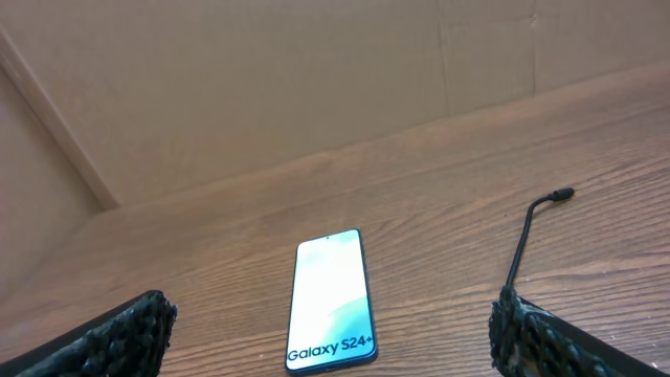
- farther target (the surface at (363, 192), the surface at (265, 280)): The surface at (363, 192)
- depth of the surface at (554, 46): 0.547 m
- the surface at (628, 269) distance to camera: 0.260 m
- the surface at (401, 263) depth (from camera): 0.335 m
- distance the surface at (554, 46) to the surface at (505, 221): 0.381 m
